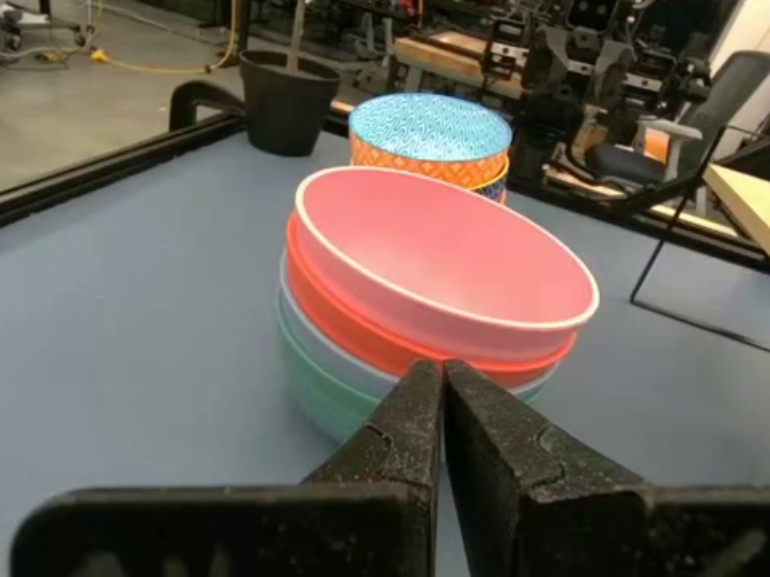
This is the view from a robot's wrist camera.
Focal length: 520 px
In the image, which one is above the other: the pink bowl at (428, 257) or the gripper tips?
the pink bowl at (428, 257)
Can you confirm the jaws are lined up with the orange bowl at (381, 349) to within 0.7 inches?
no
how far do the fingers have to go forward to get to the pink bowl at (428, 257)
8.5 inches
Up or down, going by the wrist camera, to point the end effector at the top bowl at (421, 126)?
up
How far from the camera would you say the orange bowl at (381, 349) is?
8.0 inches
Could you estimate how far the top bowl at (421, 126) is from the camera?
15.4 inches
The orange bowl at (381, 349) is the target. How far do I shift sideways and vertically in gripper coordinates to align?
left 0.6 inches, then down 1.4 inches
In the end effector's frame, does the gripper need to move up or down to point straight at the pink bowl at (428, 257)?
down
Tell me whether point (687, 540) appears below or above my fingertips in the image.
below
